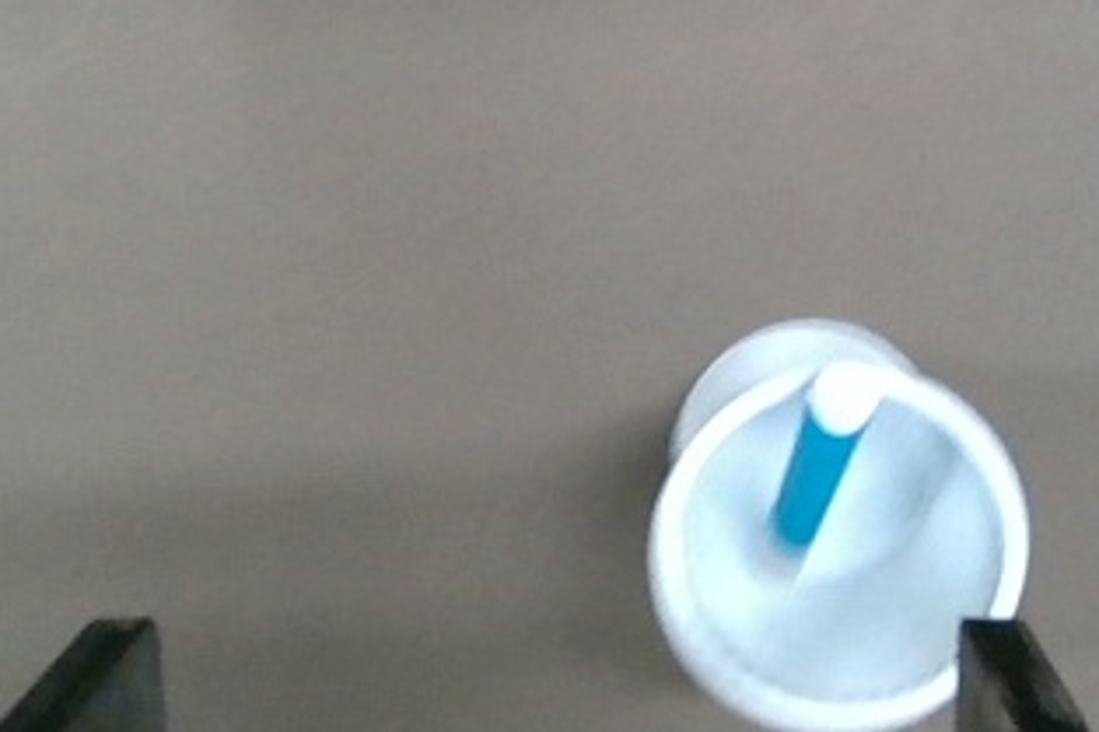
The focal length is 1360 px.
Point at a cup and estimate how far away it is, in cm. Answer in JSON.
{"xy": [841, 579], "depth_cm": 40.9}
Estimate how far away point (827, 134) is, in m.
0.418
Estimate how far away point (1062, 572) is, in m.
0.422
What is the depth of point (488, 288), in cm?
42.1
